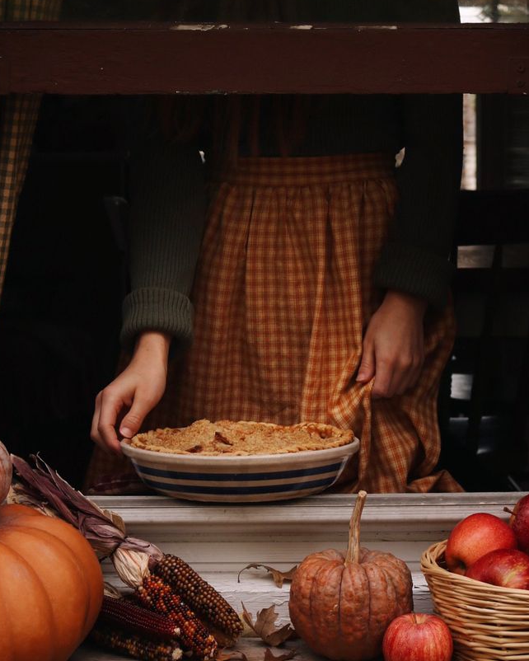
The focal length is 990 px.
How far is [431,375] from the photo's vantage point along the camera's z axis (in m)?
2.10

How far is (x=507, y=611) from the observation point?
1418 millimetres

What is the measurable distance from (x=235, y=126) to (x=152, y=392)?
22.8 inches

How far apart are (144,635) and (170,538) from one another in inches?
11.8

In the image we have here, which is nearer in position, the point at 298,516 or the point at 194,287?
the point at 298,516

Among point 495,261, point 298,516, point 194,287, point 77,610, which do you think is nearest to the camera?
point 77,610

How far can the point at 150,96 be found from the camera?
7.08ft

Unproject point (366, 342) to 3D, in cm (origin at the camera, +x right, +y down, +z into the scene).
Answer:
(21, 2, 203)

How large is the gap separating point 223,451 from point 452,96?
92cm

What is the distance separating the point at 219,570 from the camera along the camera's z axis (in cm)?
184

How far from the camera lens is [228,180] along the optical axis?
2.16 metres

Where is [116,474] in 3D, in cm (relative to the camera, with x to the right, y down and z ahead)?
(-31, 30, 208)

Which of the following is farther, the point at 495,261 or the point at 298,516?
the point at 495,261

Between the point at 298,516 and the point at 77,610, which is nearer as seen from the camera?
the point at 77,610

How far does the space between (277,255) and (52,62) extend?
67 centimetres

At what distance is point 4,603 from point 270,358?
34.7 inches

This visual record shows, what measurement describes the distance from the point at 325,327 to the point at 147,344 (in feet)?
1.23

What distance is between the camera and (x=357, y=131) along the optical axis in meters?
2.09

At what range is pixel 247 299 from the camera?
2114mm

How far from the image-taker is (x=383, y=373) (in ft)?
6.50

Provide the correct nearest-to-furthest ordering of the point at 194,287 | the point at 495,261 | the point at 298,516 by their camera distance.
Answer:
the point at 298,516
the point at 194,287
the point at 495,261

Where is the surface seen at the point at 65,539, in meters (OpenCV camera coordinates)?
(-0.31, 0.33, 1.55)

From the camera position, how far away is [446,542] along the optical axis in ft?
5.39
